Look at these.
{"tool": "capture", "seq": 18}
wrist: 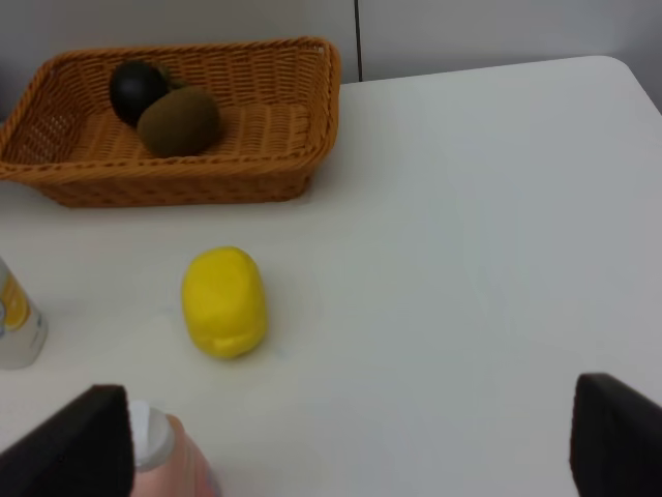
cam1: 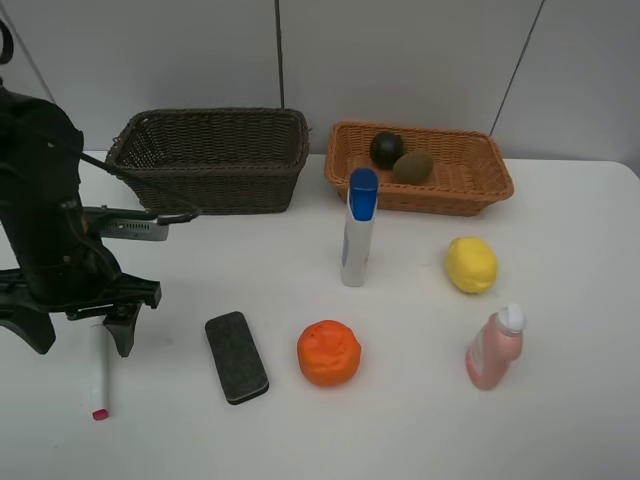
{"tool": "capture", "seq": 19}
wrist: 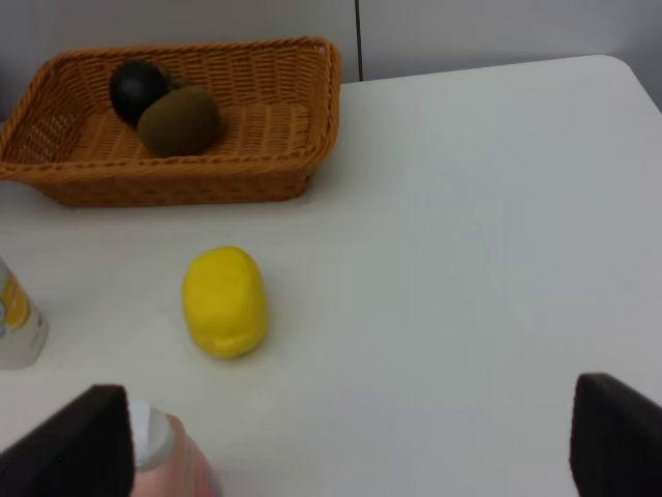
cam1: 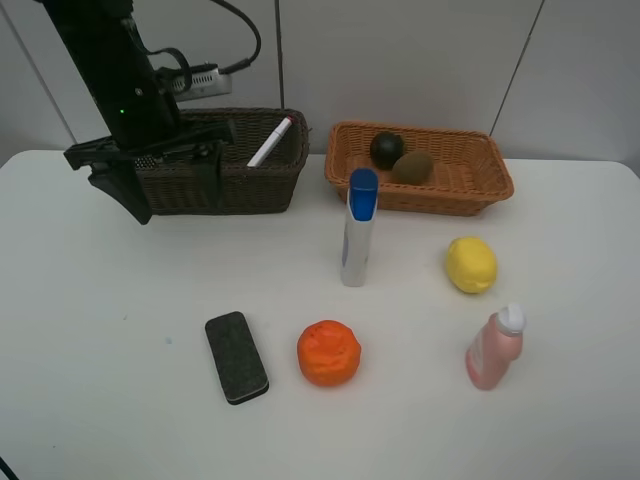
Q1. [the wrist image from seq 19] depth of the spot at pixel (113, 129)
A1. 25.2 inches

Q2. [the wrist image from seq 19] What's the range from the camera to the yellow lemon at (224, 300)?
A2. 16.2 inches

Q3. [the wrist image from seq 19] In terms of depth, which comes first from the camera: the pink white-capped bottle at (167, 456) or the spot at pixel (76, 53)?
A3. the pink white-capped bottle at (167, 456)

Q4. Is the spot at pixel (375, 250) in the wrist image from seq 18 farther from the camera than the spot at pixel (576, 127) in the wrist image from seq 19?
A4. nope

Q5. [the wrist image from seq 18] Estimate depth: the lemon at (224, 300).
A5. 16.2 inches

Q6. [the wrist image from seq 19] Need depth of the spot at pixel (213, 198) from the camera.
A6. 21.5 inches

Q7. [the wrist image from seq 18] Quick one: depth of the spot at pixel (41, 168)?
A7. 20.2 inches

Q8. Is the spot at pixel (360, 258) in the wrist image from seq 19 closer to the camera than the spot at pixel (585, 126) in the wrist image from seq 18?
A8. yep

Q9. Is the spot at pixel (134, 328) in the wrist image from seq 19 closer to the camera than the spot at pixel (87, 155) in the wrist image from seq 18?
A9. yep

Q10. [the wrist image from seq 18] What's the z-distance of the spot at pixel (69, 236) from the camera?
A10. 21.3 inches

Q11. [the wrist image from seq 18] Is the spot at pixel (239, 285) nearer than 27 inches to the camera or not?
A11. yep

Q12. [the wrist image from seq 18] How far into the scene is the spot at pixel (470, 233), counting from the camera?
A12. 20.0 inches

